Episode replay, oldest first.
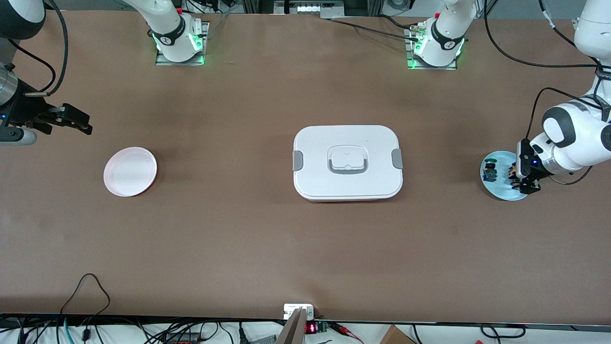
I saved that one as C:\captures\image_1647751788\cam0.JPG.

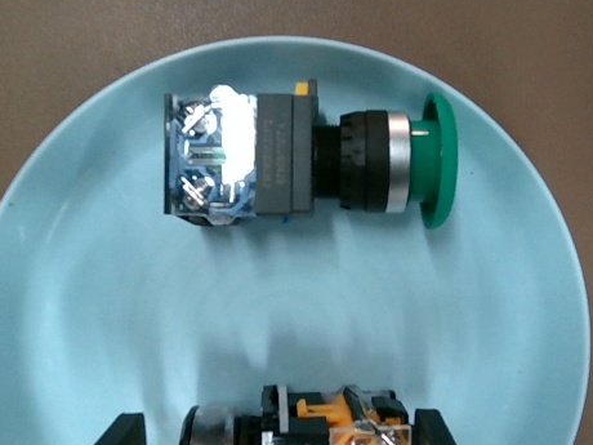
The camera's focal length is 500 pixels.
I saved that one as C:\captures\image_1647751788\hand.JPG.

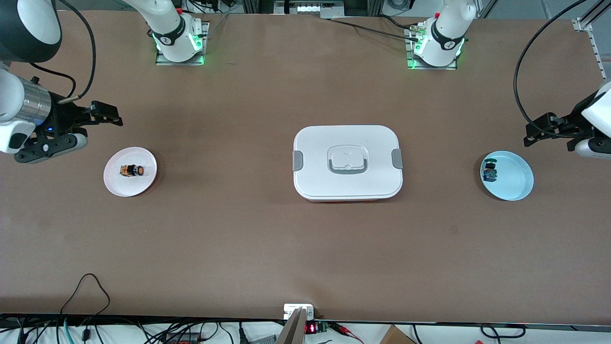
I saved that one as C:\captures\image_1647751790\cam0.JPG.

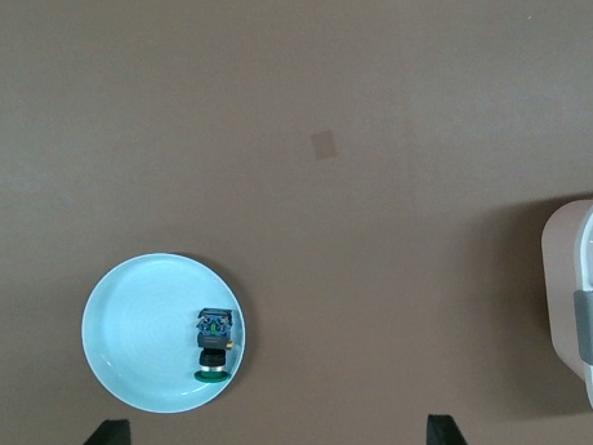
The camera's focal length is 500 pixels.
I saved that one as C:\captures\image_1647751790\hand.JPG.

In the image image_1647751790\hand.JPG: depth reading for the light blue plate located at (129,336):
581 millimeters
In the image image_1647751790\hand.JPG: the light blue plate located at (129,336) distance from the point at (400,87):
419 millimeters
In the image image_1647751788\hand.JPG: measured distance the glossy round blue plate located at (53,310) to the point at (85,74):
77 millimeters
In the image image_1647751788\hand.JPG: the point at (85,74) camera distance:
165 millimeters
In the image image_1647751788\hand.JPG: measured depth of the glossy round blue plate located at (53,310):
162 millimeters
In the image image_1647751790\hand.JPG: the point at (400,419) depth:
578 millimeters
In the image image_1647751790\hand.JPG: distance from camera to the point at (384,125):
558 millimeters
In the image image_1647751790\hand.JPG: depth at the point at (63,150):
573 millimeters
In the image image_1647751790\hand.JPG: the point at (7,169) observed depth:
577 millimeters
